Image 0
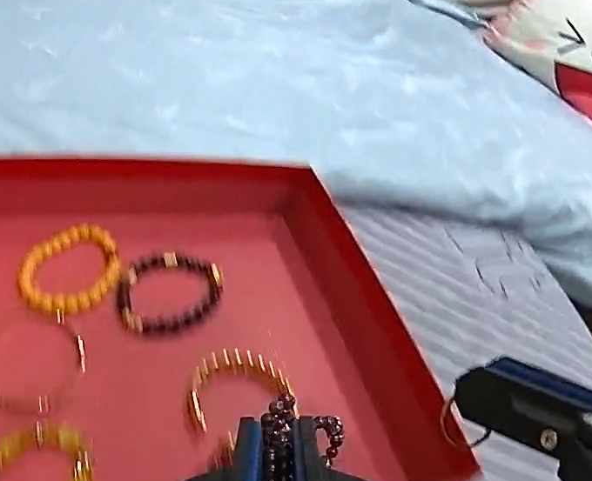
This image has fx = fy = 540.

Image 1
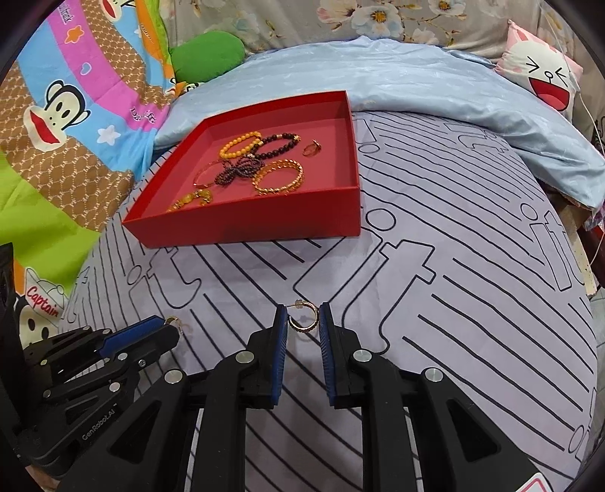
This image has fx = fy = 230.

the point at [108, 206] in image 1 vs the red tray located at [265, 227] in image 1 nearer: the red tray located at [265, 227] in image 1
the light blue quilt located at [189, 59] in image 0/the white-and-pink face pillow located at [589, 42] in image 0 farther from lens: the white-and-pink face pillow
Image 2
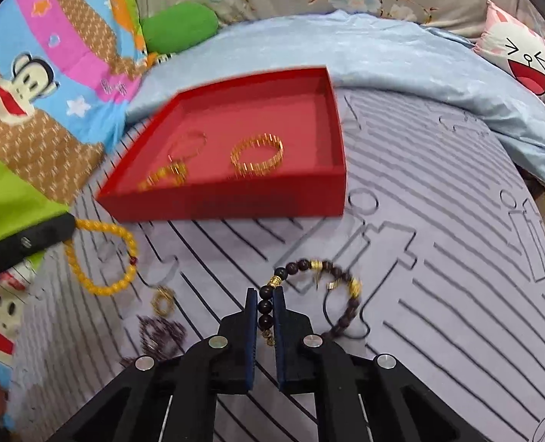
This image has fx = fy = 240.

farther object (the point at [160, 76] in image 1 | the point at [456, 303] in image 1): the point at [160, 76] in image 1
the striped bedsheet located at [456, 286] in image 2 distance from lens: 128 mm
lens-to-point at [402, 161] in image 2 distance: 207 mm
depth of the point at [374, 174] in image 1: 223 mm
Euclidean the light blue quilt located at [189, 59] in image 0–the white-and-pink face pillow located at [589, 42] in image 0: 880 mm
